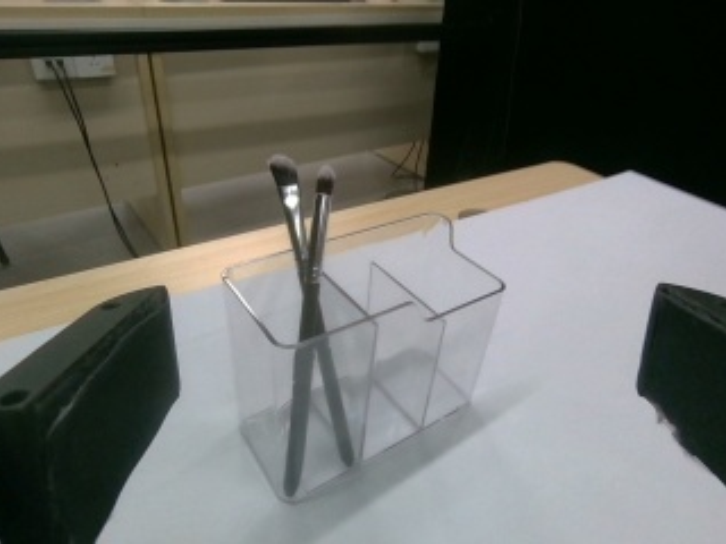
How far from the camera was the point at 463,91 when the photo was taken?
1405 mm

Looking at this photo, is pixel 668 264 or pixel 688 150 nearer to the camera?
pixel 668 264

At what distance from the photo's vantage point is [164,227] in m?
1.508

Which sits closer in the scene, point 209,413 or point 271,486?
point 271,486

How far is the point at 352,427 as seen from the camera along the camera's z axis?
0.229m

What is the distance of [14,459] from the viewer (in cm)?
5.5

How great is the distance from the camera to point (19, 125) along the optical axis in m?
1.132

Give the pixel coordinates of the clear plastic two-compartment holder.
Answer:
(364,341)

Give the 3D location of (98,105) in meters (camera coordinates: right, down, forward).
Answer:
(-0.661, -0.417, 1.214)

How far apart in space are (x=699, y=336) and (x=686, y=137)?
118.7cm

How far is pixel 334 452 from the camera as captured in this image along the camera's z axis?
23.1cm

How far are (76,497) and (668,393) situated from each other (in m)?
0.094

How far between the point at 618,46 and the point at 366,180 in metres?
1.192

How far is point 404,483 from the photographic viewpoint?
0.247 meters

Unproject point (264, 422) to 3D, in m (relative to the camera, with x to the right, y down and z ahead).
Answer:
(-0.044, 0.067, 0.217)

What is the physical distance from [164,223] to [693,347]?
5.131 feet

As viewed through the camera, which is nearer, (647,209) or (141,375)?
(141,375)

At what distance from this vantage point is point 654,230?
50.6cm
